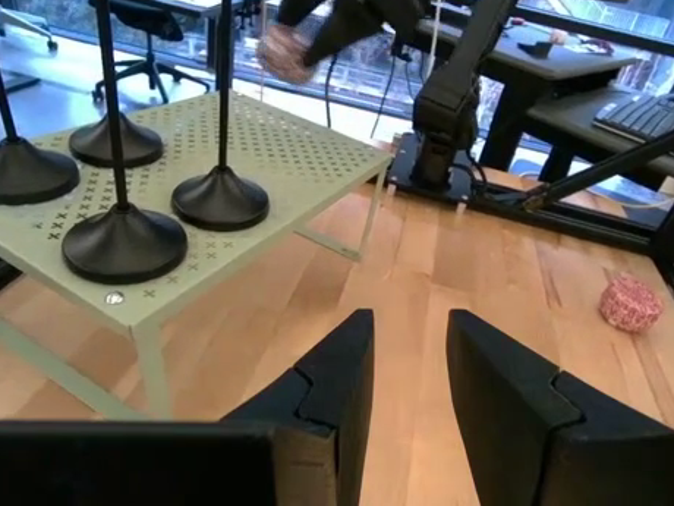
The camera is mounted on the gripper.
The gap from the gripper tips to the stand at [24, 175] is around 12 inches.
